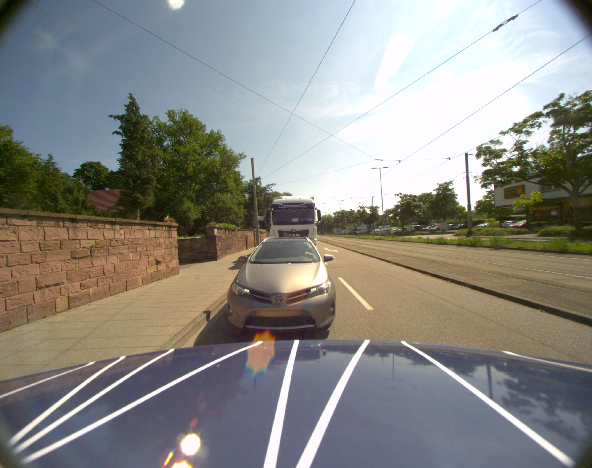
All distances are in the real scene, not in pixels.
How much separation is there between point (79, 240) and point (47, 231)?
0.59 metres

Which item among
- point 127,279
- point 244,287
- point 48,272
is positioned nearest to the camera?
point 244,287

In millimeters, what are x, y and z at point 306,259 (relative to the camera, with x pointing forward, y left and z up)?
(4883, -220, -555)

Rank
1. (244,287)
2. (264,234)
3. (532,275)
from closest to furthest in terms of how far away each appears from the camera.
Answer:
(244,287) → (532,275) → (264,234)

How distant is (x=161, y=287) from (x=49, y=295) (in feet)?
8.99

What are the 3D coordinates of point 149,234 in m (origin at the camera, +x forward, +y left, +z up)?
(6.64, 4.72, 0.06)

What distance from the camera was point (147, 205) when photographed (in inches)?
553

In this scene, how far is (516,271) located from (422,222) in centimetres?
8016

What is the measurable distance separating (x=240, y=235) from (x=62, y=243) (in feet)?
46.2

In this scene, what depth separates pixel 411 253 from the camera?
13.3 m

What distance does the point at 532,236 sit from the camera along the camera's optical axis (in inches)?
748

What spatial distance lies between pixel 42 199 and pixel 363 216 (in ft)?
215

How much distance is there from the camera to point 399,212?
147 feet

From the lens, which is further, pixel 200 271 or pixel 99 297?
pixel 200 271

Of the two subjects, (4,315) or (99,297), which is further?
(99,297)

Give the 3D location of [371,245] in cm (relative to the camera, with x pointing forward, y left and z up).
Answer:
(2140, -759, -92)

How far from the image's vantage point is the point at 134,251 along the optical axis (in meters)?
6.00

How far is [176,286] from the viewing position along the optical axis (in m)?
6.60

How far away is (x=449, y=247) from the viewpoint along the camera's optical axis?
588 inches

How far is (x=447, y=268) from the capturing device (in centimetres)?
804

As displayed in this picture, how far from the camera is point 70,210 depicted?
18.7 metres

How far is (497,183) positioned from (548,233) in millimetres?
6239

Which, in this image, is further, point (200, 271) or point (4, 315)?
point (200, 271)
